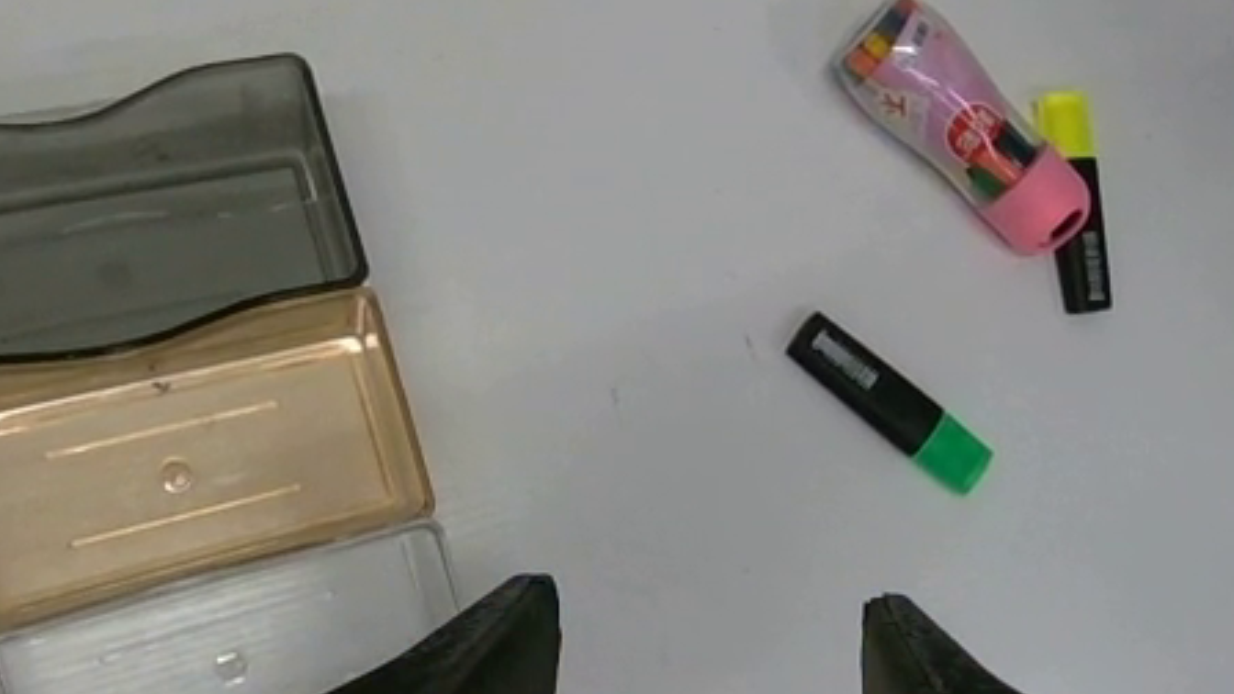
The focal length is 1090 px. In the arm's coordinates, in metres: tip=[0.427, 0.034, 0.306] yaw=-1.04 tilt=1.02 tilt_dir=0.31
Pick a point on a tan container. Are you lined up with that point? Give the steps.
Tan container: at (34, 491)
Spot straight below the gripper: (482, 593)
Offset right in the image ≈ -0.155 m
Offset up in the image ≈ 0.035 m
Image right, in the arm's axes = (cos(yaw), sin(yaw)) = (cos(-1.04), sin(-1.04)) = (0.506, -0.862)
Image up, in the arm's axes = (-sin(yaw), cos(yaw)) = (0.862, 0.506)
Move = offset right · image right + offset up · image up = -0.155 · (0.506, -0.862) + 0.035 · (0.862, 0.506) = (-0.048, 0.151) m
Target = tip + move = (0.427, 0.034) + (-0.048, 0.151) = (0.379, 0.185) m
Length of the move = √((-0.048)² + 0.151²) = 0.158 m
Lined up (within 0.02 m)? 0.158 ≥ 0.02, so no
